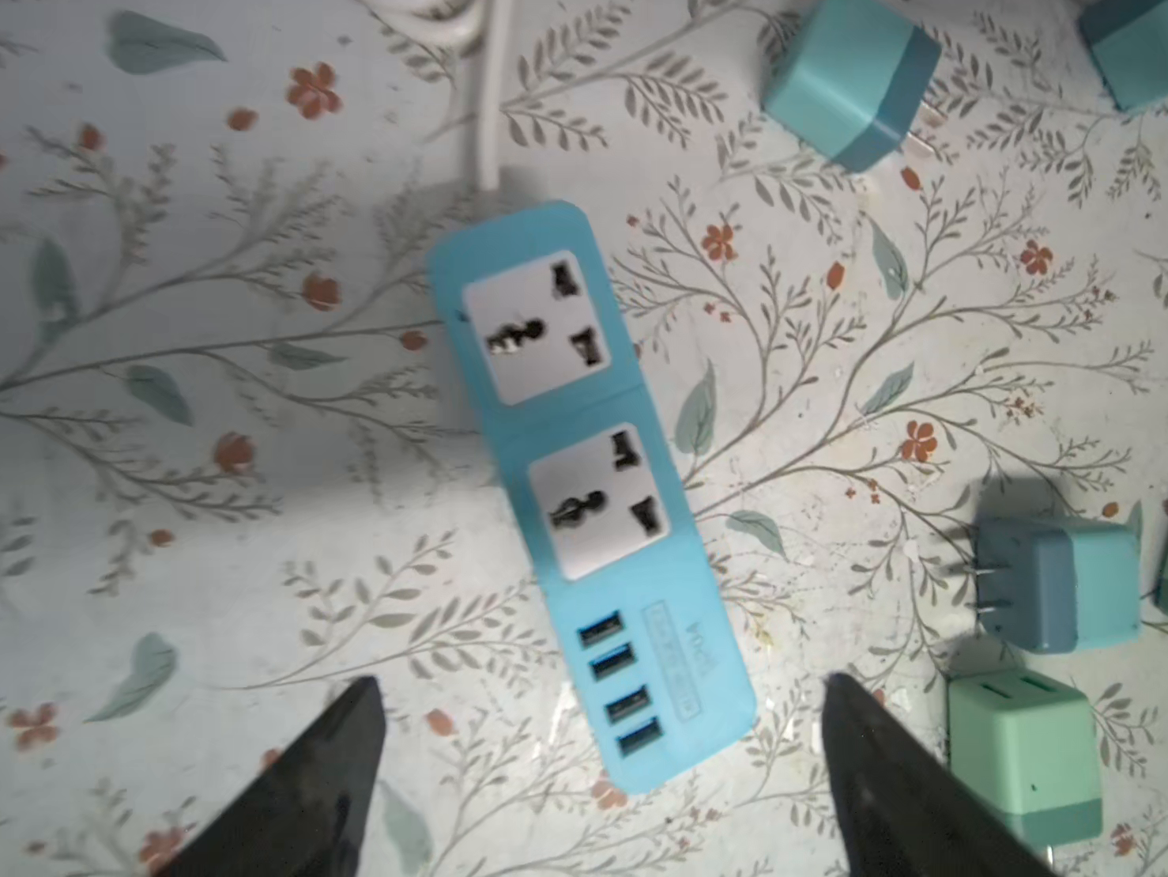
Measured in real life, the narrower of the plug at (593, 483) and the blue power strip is the plug.
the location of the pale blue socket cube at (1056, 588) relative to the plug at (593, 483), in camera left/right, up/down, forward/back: 16 centimetres to the right, 4 centimetres down and 3 centimetres forward
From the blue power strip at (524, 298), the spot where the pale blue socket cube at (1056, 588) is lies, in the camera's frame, 18 centimetres to the right, 9 centimetres down and 3 centimetres forward.
